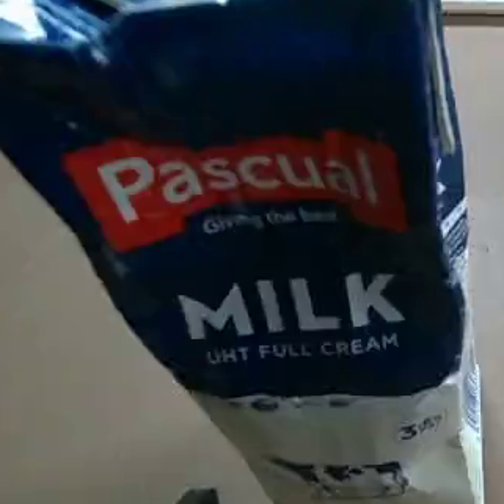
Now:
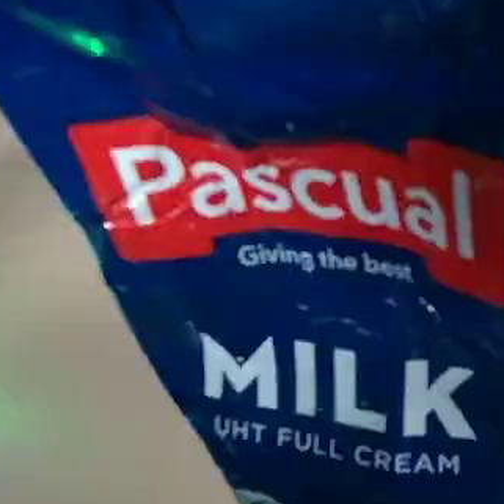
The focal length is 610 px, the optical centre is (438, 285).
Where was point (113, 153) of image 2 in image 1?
moved
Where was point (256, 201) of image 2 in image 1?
moved
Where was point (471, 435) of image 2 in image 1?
moved
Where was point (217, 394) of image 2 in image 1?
moved
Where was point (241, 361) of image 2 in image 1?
moved
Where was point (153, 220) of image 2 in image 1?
moved
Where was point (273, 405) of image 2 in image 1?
moved
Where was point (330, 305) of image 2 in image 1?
moved
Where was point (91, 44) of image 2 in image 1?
moved
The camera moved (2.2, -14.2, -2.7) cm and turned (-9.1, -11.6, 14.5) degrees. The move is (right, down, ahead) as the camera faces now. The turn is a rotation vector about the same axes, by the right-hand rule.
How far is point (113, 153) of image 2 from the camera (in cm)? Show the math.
Same point in image 1: it moved, so can't triangulate
Estimated depth ≈ 6.5 cm
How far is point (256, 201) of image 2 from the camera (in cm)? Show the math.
Same point in image 1: it moved, so can't triangulate
Estimated depth ≈ 6.7 cm
